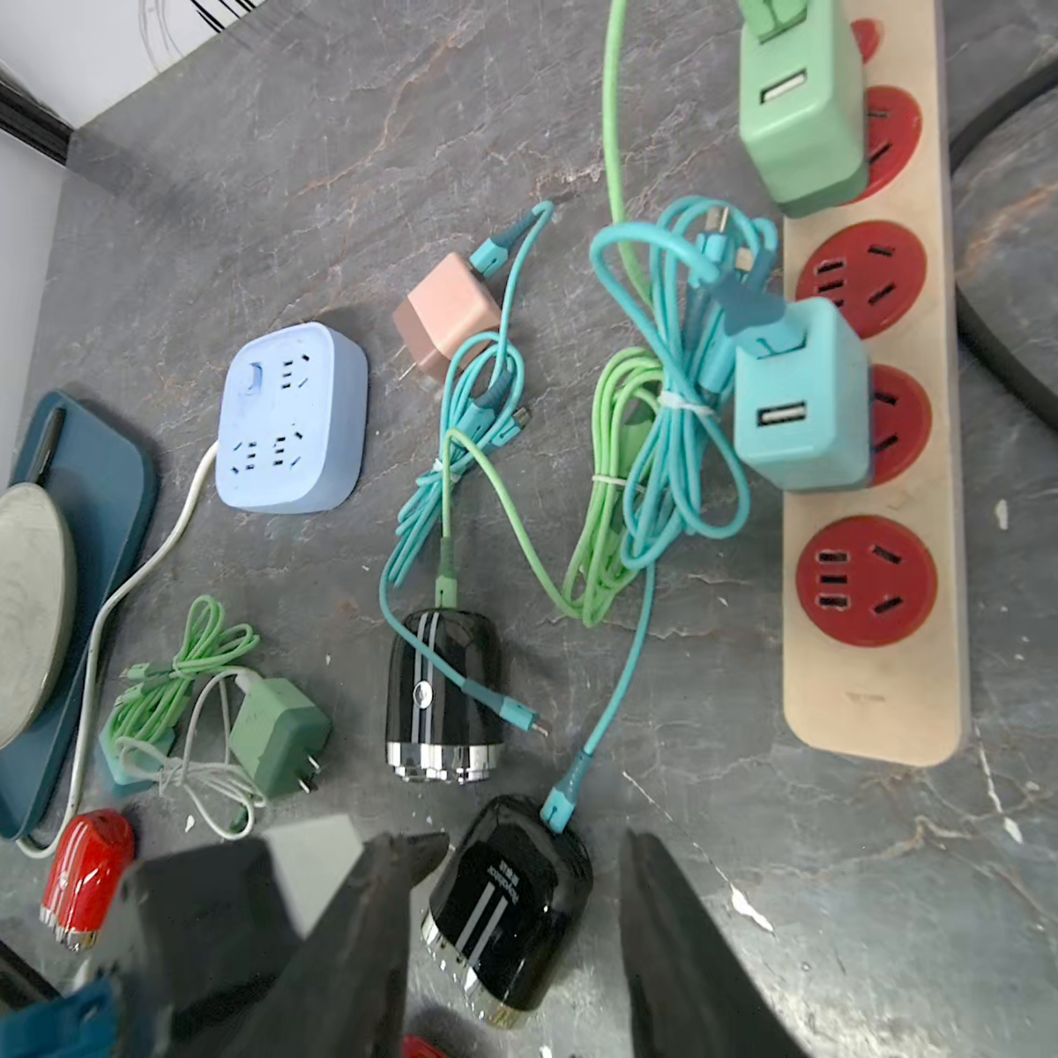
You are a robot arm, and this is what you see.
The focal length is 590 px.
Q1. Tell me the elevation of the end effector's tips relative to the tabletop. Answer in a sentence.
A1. I'd estimate 15.1 centimetres.

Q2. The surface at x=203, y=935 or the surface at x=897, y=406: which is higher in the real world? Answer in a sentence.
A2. The surface at x=203, y=935 is higher.

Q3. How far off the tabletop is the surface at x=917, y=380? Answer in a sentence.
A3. Its height is 3.5 centimetres.

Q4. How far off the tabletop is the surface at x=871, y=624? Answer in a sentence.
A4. Its height is 3.3 centimetres.

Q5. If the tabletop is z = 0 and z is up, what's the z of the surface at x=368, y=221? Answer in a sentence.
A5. It's 0.0 centimetres up.

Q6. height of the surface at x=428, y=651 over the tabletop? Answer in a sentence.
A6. Its height is 3.5 centimetres.

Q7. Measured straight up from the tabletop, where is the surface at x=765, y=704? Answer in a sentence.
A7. It's 0.0 centimetres up.

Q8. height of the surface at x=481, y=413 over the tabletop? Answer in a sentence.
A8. Its height is 1.7 centimetres.

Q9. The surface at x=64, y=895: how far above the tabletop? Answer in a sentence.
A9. Its height is 3.3 centimetres.

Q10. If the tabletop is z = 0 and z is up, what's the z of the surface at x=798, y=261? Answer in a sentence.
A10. Its height is 3.0 centimetres.

